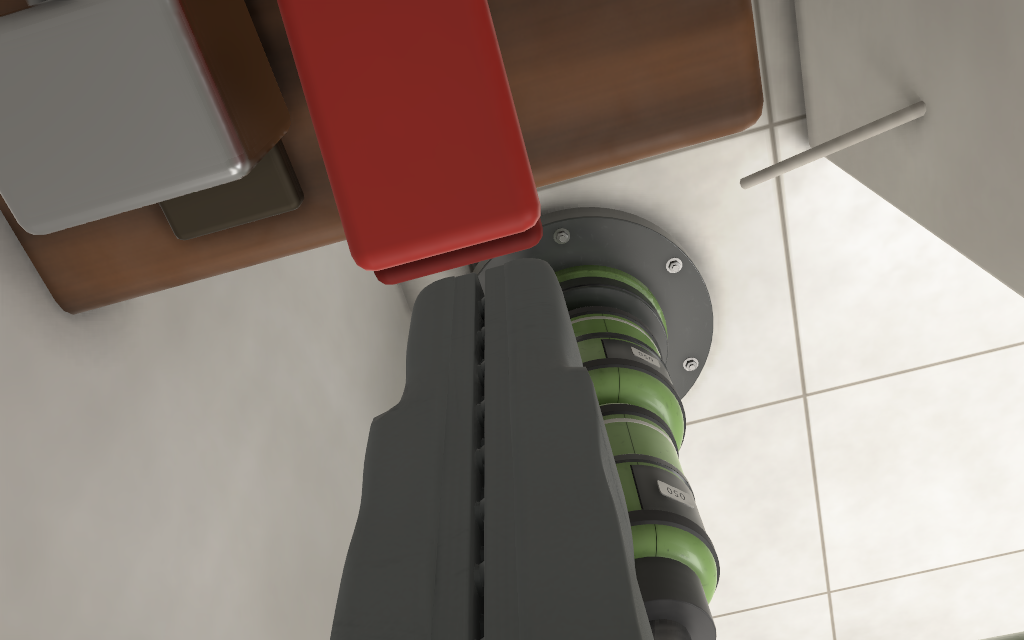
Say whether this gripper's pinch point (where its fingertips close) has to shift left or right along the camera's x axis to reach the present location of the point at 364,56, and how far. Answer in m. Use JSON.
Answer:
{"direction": "left", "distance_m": 0.049}

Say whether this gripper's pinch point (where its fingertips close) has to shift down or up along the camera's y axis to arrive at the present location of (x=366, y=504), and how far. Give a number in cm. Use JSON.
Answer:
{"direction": "down", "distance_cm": 2.9}

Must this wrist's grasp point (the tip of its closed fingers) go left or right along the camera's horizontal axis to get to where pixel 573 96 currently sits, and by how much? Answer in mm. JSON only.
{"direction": "right", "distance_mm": 33}

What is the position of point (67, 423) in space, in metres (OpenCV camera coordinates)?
(-0.238, 0.055, 0.424)

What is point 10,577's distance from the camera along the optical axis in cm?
36.0

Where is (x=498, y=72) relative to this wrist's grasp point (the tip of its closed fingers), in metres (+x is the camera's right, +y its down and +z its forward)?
(-0.002, -0.077, 0.130)

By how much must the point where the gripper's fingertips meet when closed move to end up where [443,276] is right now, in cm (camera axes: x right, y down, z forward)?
(-10.9, -6.2, 114.3)

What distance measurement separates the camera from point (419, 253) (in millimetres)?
286

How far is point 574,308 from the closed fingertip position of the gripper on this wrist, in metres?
1.058

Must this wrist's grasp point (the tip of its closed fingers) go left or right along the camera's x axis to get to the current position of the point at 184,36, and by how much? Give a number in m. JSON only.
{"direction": "left", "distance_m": 0.116}

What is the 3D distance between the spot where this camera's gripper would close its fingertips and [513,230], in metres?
0.140

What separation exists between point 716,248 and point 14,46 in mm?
1119

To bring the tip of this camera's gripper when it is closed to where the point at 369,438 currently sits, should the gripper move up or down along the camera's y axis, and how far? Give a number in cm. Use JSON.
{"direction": "down", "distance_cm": 2.3}

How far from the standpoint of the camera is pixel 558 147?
40.9 cm

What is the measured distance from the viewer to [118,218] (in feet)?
1.374

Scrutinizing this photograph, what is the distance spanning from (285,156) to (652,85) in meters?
0.189

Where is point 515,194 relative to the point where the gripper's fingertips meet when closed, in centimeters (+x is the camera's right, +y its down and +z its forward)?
(0.4, -3.5, 13.3)

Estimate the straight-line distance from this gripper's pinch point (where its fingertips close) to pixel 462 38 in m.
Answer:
0.155

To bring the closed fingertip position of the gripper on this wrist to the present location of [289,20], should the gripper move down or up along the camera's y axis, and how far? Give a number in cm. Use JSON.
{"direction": "up", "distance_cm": 9.6}

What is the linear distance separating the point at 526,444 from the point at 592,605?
2.2 cm
